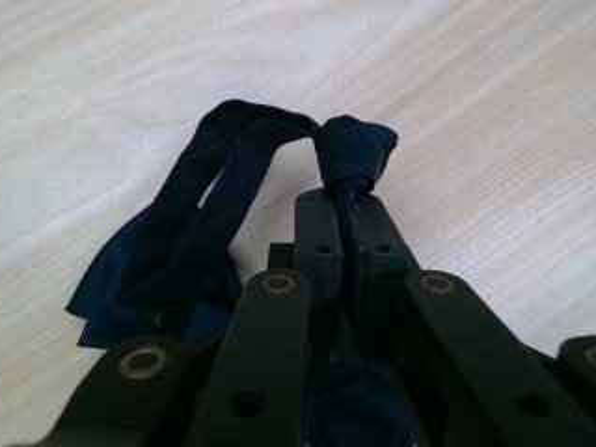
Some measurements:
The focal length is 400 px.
Query: Locate a knotted dark cloth strip with one point. Answer "NOT_FOUND" if you can't see it.
Result: (192, 215)
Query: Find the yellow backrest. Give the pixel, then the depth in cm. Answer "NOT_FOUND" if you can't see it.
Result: NOT_FOUND
Query: Which one is closer to the lens, the surface at (412, 75) or the surface at (414, 297), in this image?
Result: surface at (414, 297)
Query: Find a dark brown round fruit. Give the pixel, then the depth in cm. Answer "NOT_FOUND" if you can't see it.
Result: NOT_FOUND
